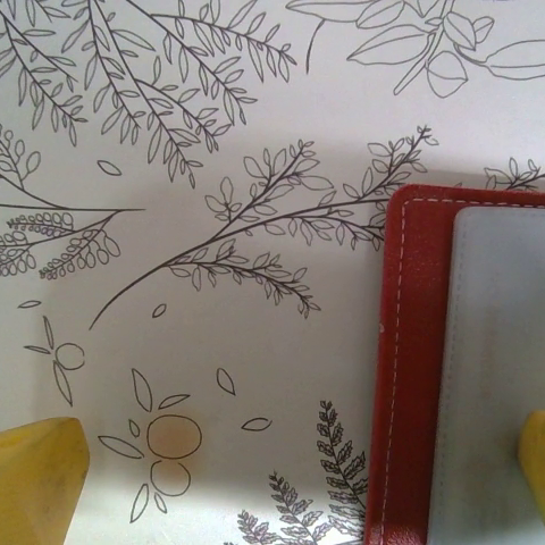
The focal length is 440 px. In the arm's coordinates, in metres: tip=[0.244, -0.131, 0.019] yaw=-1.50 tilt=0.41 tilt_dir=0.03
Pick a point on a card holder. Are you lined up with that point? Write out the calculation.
Card holder: at (412, 342)
Spot straight below the gripper: (304, 420)
Offset right in the picture ~ 0.023 m
Offset up in the picture ~ 0.019 m
Picture right, in the arm's axes = (cos(yaw), sin(yaw)) = (cos(-1.50), sin(-1.50)) = (0.071, -0.997)
Picture up, in the arm's axes = (-sin(yaw), cos(yaw)) = (0.997, 0.071)
Move = offset right * picture right + offset up * picture up = 0.023 * (0.071, -0.997) + 0.019 * (0.997, 0.071) = (0.021, -0.022) m
New position = tip + move = (0.244, -0.131) + (0.021, -0.022) = (0.265, -0.153) m
Length of the move = sqrt(0.021**2 + (-0.022)**2) = 0.030 m
Lined up (within 0.02 m)? 0.030 >= 0.02, so no
